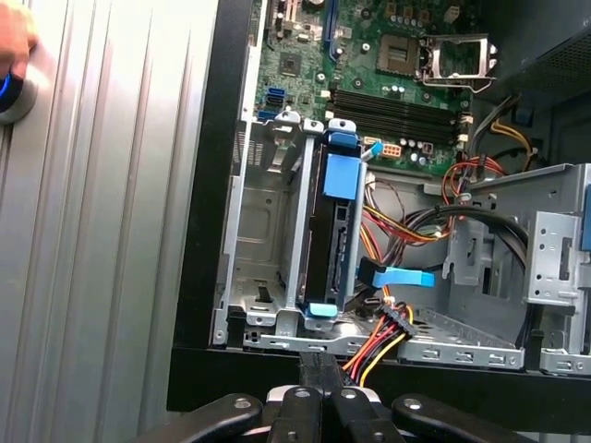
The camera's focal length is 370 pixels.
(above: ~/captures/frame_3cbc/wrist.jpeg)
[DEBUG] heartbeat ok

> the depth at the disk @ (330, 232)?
22.8 centimeters
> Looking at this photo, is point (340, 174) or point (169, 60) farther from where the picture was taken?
point (169, 60)
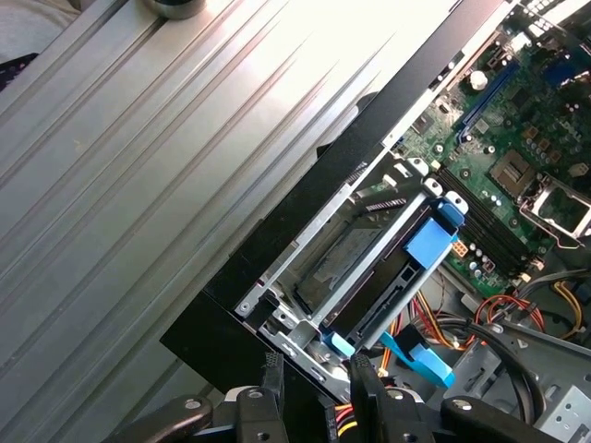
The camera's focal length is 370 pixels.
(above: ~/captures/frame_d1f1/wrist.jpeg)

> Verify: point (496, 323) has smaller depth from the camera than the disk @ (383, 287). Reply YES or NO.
NO
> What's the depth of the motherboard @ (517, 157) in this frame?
38.2 centimeters
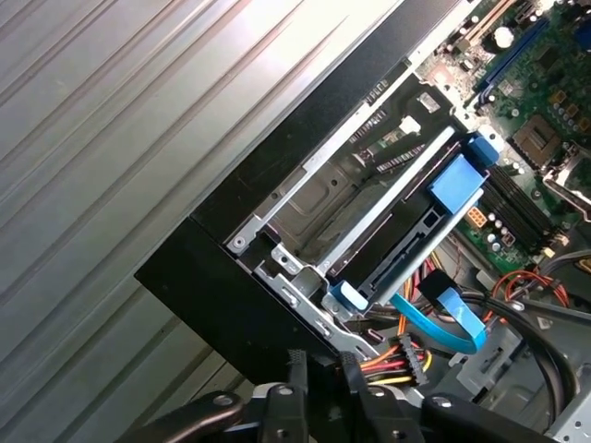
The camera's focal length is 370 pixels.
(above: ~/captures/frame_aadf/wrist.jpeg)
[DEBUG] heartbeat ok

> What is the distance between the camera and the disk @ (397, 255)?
19.3 centimeters
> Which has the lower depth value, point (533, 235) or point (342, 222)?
point (342, 222)
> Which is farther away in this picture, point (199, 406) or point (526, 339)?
point (526, 339)
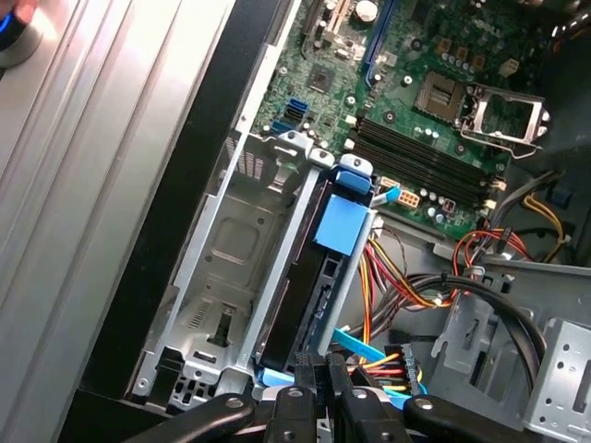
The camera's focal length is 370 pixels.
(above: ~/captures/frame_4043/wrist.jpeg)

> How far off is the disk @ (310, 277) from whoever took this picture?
18.6 centimeters
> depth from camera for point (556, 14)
34.0 centimeters
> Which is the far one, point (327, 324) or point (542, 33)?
point (542, 33)
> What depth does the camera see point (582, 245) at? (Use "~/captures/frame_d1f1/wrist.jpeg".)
36.1 centimeters
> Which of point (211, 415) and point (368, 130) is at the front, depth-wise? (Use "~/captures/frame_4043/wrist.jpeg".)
point (211, 415)
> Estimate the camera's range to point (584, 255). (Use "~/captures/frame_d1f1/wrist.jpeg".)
36.7 centimeters
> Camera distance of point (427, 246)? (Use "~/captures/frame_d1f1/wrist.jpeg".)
22.5 centimeters
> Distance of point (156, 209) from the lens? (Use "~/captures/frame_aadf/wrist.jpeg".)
32.7 centimeters
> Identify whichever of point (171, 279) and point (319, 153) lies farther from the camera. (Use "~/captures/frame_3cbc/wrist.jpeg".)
point (171, 279)
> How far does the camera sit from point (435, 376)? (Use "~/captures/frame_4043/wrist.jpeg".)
33.7 centimeters
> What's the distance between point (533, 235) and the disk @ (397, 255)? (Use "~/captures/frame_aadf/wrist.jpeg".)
23.0 centimeters
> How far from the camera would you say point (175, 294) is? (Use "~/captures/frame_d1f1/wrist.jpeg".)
36.1 centimeters
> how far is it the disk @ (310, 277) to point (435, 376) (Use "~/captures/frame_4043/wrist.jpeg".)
22.5 centimeters
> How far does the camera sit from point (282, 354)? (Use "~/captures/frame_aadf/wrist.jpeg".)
16.3 centimeters
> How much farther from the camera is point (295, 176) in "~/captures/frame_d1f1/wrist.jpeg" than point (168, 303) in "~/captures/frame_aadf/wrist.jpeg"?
21.9 centimeters
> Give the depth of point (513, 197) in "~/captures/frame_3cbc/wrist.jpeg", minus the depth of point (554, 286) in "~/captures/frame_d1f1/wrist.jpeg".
-5.3 centimeters
